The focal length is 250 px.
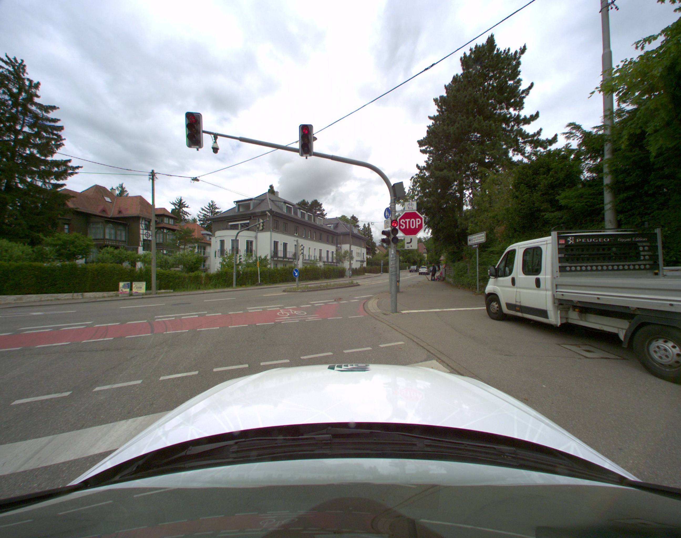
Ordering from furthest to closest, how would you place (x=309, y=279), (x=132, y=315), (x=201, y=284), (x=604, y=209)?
1. (x=309, y=279)
2. (x=201, y=284)
3. (x=132, y=315)
4. (x=604, y=209)

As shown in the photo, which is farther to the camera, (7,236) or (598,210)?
(7,236)

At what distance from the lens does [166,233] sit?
45.2 m

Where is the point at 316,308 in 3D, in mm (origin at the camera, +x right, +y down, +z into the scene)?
(-1114, 1575, 9834)

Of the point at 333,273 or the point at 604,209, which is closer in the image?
the point at 604,209

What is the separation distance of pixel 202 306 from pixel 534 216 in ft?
44.9

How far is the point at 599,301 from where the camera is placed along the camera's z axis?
414 centimetres

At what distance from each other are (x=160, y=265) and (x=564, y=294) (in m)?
40.5

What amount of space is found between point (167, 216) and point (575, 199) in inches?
2163

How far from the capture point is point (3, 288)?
686 inches

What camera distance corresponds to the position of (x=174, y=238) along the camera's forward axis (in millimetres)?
46894

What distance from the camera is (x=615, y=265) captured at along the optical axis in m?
5.12

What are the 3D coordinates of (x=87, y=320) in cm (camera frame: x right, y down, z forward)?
(-831, 169, 823)

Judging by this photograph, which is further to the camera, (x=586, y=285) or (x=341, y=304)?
(x=341, y=304)

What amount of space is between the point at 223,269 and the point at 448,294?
26791 millimetres

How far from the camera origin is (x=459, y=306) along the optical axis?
387 inches

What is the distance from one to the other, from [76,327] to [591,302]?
1216 cm

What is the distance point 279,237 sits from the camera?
37.5m

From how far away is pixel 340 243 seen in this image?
60.2m

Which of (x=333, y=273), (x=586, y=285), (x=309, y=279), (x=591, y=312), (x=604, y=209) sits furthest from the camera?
(x=333, y=273)

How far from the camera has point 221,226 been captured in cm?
3989

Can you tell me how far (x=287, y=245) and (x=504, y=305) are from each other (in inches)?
1393

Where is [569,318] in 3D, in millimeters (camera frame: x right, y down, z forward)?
(4572, 1021, 5204)
